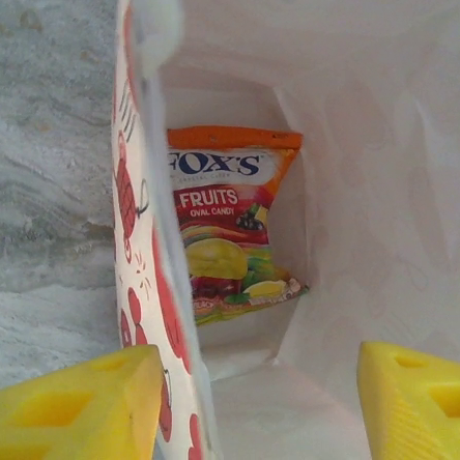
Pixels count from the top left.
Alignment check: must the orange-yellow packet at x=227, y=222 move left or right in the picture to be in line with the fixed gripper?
Right.
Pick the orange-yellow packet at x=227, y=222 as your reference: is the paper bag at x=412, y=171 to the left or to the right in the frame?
Right.
